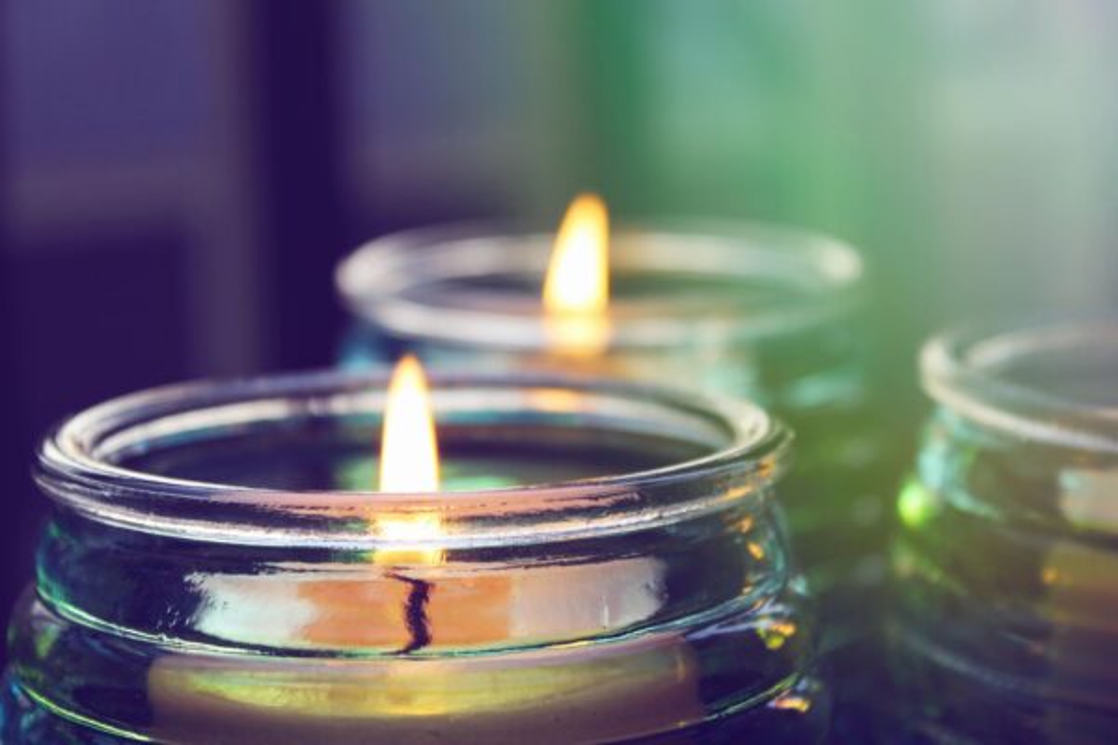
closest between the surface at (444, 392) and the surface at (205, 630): The surface at (205, 630).
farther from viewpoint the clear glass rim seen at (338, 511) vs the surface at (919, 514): The surface at (919, 514).
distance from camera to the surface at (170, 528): 24.6 cm.
